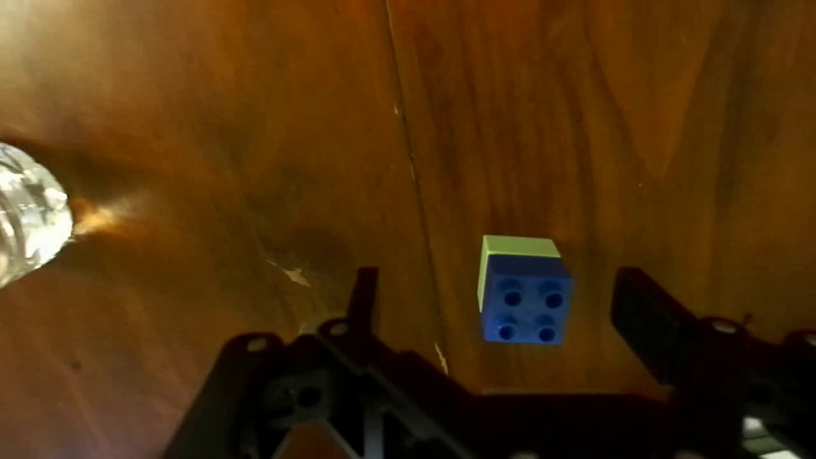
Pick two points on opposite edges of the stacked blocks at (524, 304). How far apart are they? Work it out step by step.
Physical size ≈ 4.8 cm
Edge pixels: (522, 343), (528, 237)
Size in pixels = √((528 − 522)² + (343 − 237)²) = 106 px
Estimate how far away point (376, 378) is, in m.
0.09
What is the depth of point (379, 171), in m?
0.21
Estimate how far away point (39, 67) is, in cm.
19.8
